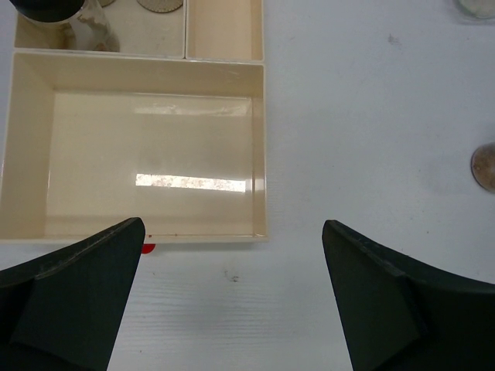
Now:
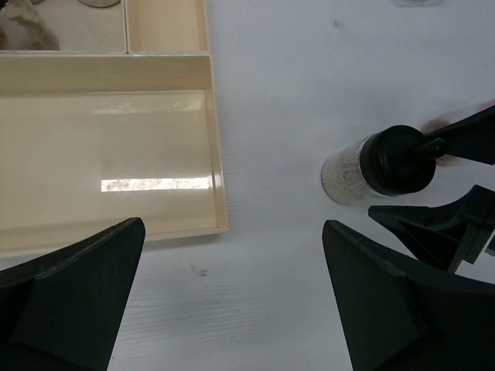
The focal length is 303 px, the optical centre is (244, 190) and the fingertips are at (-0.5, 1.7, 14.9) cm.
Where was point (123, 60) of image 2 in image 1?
[179, 65]
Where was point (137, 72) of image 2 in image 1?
[190, 76]
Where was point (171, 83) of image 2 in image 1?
[221, 89]
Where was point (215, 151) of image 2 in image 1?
[259, 158]
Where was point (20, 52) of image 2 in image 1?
[87, 52]
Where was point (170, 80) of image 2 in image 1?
[220, 86]
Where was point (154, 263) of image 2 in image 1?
[189, 264]
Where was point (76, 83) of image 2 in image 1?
[131, 84]
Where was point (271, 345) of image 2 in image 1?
[296, 360]
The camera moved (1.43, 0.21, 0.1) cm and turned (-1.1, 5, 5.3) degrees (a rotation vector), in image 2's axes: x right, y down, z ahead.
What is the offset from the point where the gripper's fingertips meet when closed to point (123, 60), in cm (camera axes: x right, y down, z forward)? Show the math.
In image 1: (179, 65)
Lens distortion: small, but there's too little parallax to triangulate reliably
Depth by eye ≈ 26.9 cm
Right of the camera ≈ -10.8 cm
Down from the camera ≈ -11.7 cm
Offset = (right, down, depth) - fingertips = (-10.8, -11.7, 26.9) - (-0.5, 1.7, 14.9) = (-10.3, -13.4, 12.0) cm
Would the fingertips close on that exact spot? no
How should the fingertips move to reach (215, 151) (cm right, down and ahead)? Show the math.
In image 1: (259, 158)
Lens distortion: small
With the camera's turn undone = (259, 158) rotated by (1.1, -5, -5.3) degrees = (229, 152)
Shift in x = 229 - 215 = 14 px
Pixels from centre = 229 - 244 = -15 px
Depth = (focal length · move right - pixels from centre · move ahead) / shift = (303 · 1.43 - (-15) · 0.1) / 14 = (433.29 - (-1.5)) / 14 = 434.79 / 14 = 31.1 cm
Right of the camera = (x - centre x) · depth / focal length = (215 - 244) · 31.1 / 303 = -3.0 cm
Down from the camera = (y - centre y) · depth / focal length = (151 - 190) · 31.1 / 303 = -4.0 cm
Offset = (right, down, depth) - fingertips = (-3.0, -4.0, 31.1) - (-0.5, 1.7, 14.9) = (-2.5, -5.7, 16.2) cm
Would the fingertips close on that exact spot? no
